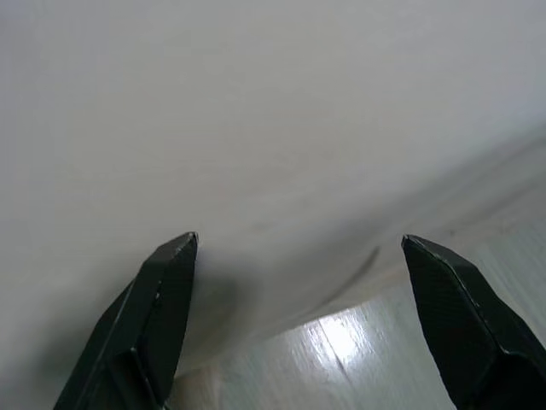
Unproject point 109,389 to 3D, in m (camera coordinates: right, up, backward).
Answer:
(-0.031, -0.035, -0.064)

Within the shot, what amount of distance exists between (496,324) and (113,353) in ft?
0.25

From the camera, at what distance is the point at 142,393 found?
0.08 metres

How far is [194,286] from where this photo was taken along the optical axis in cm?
11.4

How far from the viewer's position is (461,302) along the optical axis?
0.08m

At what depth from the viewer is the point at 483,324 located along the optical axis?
0.231 ft

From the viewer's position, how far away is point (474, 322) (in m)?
0.07

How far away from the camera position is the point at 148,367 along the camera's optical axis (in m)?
0.07

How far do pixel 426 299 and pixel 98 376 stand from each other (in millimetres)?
82

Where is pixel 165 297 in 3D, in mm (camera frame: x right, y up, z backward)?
(-25, -22, -80)

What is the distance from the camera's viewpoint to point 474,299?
7.6 centimetres

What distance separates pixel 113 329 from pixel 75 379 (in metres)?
0.01

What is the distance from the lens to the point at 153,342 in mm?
72

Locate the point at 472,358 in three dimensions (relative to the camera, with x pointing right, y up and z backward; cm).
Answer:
(4.3, -3.4, -7.4)

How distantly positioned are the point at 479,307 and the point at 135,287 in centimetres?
7.5

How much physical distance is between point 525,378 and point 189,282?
81 millimetres

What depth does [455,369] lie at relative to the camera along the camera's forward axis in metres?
0.08
